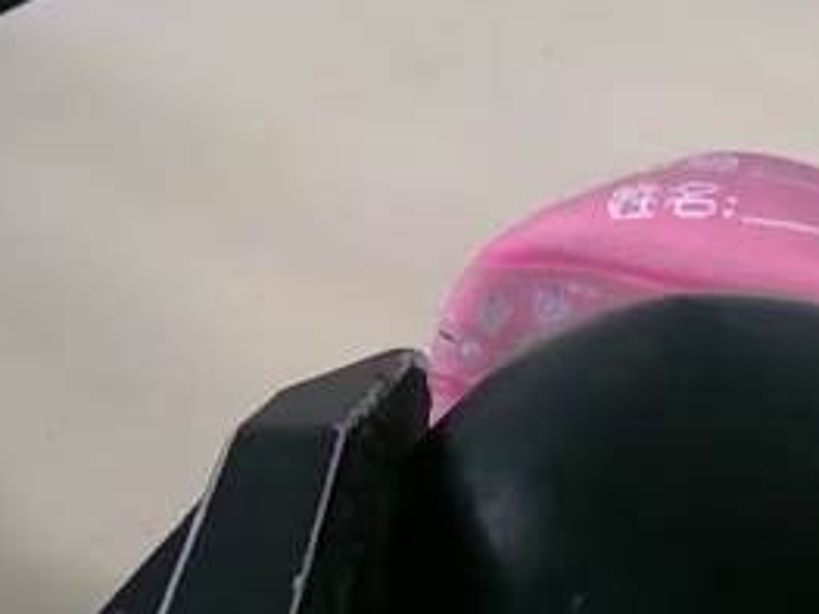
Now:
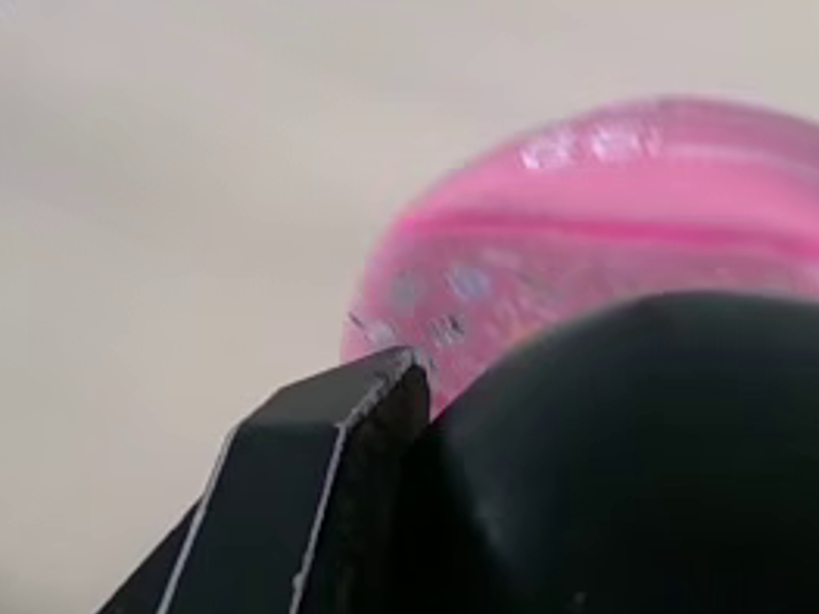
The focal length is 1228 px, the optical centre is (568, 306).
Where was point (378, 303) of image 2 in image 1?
[468, 324]
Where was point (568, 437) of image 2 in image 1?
on the gripper
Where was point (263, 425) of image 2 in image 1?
on the gripper
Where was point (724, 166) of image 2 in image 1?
[795, 227]
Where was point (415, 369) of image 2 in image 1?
on the gripper
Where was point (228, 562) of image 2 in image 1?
on the gripper
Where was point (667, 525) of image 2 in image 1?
on the gripper
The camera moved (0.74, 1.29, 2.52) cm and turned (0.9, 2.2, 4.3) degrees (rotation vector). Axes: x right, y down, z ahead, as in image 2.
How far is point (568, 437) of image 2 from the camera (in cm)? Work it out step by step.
Match in image 1: it moves with the camera, so can't triangulate
Estimated depth ≈ 7.7 cm
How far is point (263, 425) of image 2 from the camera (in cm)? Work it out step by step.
Match in image 1: it moves with the camera, so can't triangulate
Estimated depth ≈ 7.6 cm
